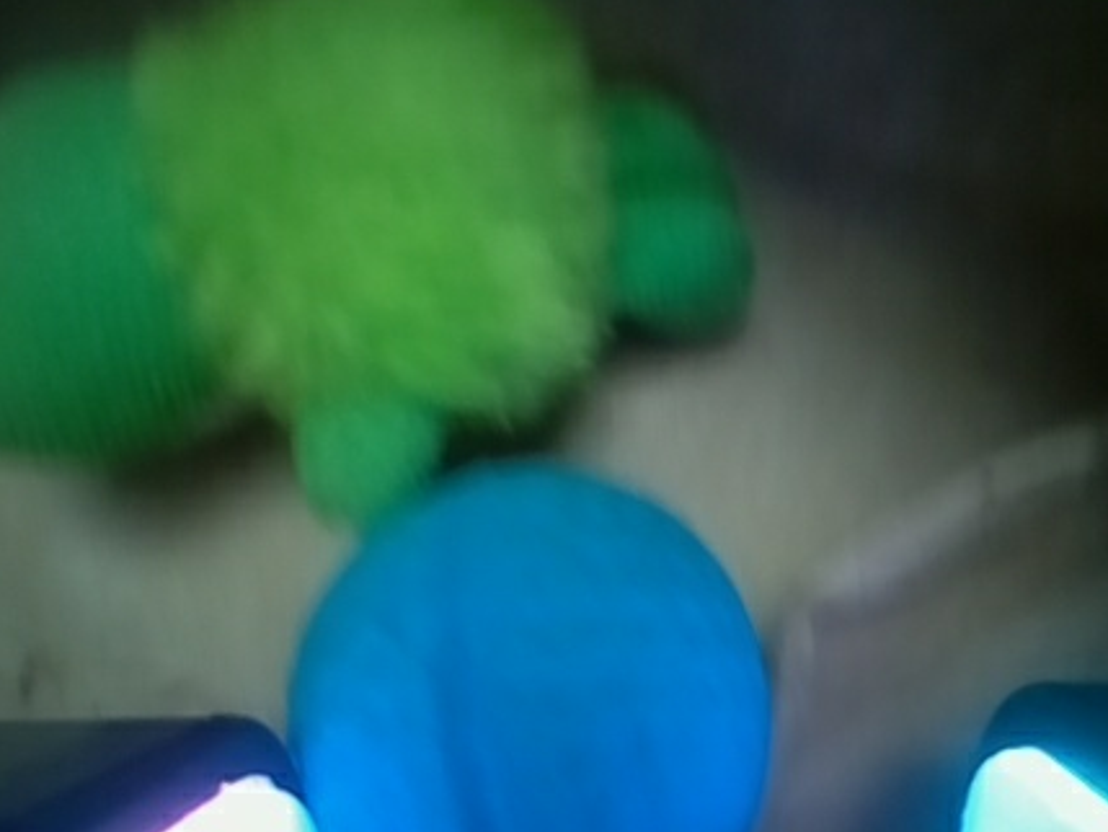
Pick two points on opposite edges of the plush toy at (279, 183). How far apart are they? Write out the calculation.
Physical span ≈ 4.4 cm
Edge pixels: (207, 9), (406, 489)
Span in the image = √((406 − 207)² + (489 − 9)²) = 520 px
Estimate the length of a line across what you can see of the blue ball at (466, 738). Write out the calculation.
Physical span ≈ 3.5 cm
Edge pixels: (308, 789), (758, 647)
Span in the image = √((758 − 308)² + (789 − 647)²) = 472 px
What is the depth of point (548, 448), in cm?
9.6
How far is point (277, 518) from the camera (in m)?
0.095
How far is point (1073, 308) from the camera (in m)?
0.093
